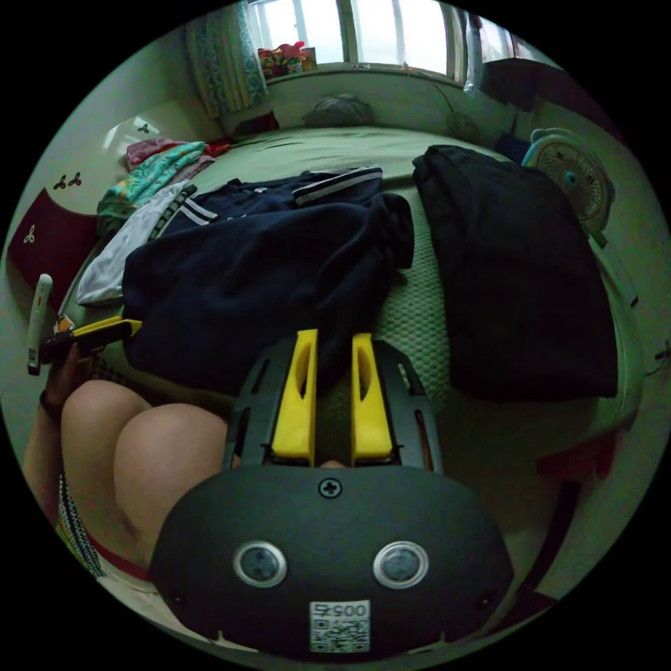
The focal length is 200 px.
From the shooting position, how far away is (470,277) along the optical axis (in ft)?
0.362

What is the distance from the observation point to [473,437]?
127 mm

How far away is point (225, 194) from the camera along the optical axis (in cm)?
31.1

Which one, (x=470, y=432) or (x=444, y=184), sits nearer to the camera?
(x=470, y=432)

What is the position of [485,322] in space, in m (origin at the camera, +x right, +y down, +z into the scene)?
(0.086, -0.010, 0.096)

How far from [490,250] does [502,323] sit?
0.056 metres

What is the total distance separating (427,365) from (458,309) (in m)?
0.056

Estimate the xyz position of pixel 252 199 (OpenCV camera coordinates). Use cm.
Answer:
(-15.8, -25.9, 28.6)

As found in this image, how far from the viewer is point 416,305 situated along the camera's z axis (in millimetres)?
174

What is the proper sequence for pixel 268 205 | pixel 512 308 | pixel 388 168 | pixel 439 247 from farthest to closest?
1. pixel 388 168
2. pixel 268 205
3. pixel 439 247
4. pixel 512 308

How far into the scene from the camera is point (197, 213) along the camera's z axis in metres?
0.283

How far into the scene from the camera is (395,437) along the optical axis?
63 mm

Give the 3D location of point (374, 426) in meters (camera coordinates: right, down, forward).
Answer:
(0.013, 0.032, 0.068)

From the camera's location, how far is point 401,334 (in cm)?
16.5

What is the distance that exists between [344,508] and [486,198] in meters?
0.241

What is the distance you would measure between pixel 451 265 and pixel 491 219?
0.060 metres

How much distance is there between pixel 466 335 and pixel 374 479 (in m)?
0.099

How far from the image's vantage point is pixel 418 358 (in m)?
0.156

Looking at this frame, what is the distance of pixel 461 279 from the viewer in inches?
4.57

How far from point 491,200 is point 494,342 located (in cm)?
14.6

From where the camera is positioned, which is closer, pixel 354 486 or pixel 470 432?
pixel 354 486

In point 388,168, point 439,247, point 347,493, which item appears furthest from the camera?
point 388,168

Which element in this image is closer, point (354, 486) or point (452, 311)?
point (354, 486)
